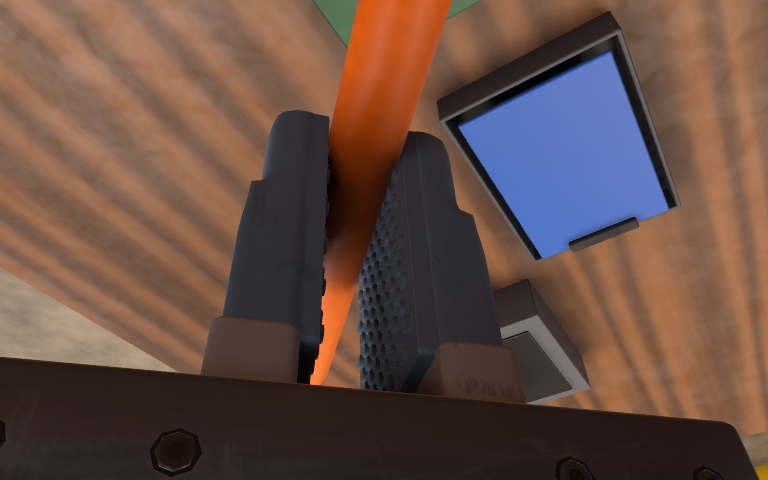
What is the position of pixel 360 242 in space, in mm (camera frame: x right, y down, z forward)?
(-5, 1, 124)

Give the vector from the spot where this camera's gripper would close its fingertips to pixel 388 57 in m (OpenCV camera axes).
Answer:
(0.009, -0.017, -0.038)

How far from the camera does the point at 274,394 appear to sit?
0.216 feet

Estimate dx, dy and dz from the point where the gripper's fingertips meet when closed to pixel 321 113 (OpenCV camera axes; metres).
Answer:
(-0.042, -0.091, 0.351)

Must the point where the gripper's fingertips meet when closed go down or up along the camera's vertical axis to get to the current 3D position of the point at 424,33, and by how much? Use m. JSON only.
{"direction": "up", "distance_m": 0.020}

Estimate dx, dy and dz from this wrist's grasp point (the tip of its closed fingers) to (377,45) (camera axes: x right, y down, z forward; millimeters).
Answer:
(7, -19, -39)

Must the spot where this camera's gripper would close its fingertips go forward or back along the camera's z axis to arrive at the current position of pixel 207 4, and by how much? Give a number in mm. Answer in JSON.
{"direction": "forward", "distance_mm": 283}

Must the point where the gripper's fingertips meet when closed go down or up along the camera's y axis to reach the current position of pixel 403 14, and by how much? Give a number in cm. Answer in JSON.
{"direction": "up", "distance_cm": 2.2}

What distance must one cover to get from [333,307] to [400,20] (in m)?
0.071

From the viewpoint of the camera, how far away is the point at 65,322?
2076 mm

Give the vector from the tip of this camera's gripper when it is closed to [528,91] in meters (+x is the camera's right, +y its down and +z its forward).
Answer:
(0.113, -0.097, 0.305)

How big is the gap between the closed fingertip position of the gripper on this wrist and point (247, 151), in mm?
396

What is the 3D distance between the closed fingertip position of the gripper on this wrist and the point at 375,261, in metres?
0.020

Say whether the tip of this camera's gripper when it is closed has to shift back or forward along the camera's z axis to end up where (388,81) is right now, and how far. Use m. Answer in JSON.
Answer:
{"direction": "back", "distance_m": 0.035}

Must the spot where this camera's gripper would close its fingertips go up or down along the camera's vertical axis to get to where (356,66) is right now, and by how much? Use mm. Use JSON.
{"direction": "up", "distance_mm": 17}

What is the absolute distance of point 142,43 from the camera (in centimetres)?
43.3

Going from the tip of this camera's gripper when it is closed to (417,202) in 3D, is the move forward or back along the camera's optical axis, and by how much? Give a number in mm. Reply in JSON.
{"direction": "back", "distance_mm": 26}

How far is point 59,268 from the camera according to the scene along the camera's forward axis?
605 millimetres

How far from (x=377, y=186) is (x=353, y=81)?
2.2 centimetres
